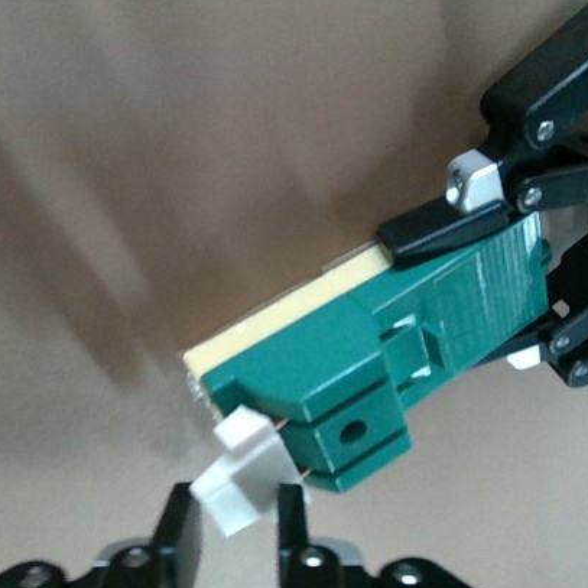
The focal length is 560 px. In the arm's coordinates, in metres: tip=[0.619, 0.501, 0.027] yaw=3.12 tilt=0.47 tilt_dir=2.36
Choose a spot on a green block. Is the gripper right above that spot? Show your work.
Green block: at (343, 373)
Where the gripper would land: (203, 446)
Gap right in the image ≈ 0.030 m
Gap up in the image ≈ 0.048 m
Image right, in the arm's axes = (cos(yaw), sin(yaw)) = (cos(3.12), sin(3.12)) = (-1.000, 0.022)
Image up, in the arm's axes = (-sin(yaw), cos(yaw)) = (-0.022, -1.000)
Move = gap right × image right + gap up × image up = 0.030 × (-1.000, 0.022) + 0.048 × (-0.022, -1.000) = (-0.031, -0.047) m
New position = tip + move = (0.619, 0.501) + (-0.031, -0.047) = (0.588, 0.454) m
Distance to move = √((-0.031)² + (-0.047)²) = 0.056 m
Lined up (within 0.02 m)? 0.056 ≥ 0.02, so no
